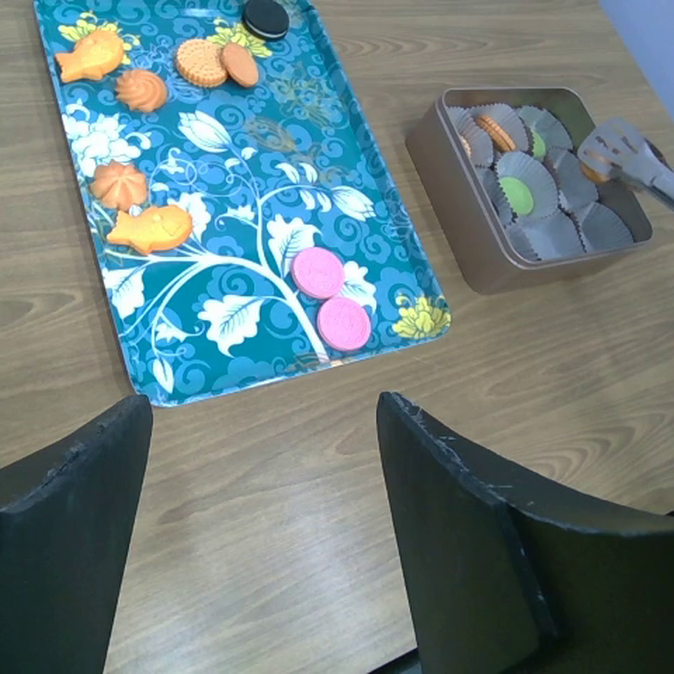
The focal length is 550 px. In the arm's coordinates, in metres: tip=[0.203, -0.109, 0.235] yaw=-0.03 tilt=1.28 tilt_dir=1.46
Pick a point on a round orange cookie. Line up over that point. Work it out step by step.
Round orange cookie: pixel (200, 66)
Where the gripper would land: (167, 498)
Error right in the picture ≈ 0.001 m
Error up in the picture ≈ 0.352 m
Picture right, in the arm's axes = (cos(yaw), sin(yaw)) = (cos(-0.03), sin(-0.03)) = (1.000, -0.030)
Picture up, in the arm's axes = (-sin(yaw), cos(yaw)) = (0.030, 1.000)
Move = error right × picture right + error up × picture up = 0.001 × (1.000, -0.030) + 0.352 × (0.030, 1.000) = (0.012, 0.352) m
New position = tip + move = (0.203, -0.109) + (0.012, 0.352) = (0.215, 0.243) m
Distance to move = √(0.012² + 0.352²) = 0.352 m
Lined up before the move (within 0.02 m)? 0.352 ≥ 0.02, so no
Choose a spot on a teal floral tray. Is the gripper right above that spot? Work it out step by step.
Teal floral tray: pixel (274, 164)
Where the gripper would land: (167, 498)
Error right in the picture ≈ 0.071 m
Error up in the picture ≈ 0.275 m
Picture right, in the arm's axes = (cos(yaw), sin(yaw)) = (cos(-0.03), sin(-0.03)) = (1.000, -0.030)
Picture up, in the arm's axes = (-sin(yaw), cos(yaw)) = (0.030, 1.000)
Move = error right × picture right + error up × picture up = 0.071 × (1.000, -0.030) + 0.275 × (0.030, 1.000) = (0.079, 0.273) m
New position = tip + move = (0.203, -0.109) + (0.079, 0.273) = (0.282, 0.164) m
Distance to move = √(0.079² + 0.273²) = 0.284 m
Lined up (within 0.02 m)? 0.284 ≥ 0.02, so no
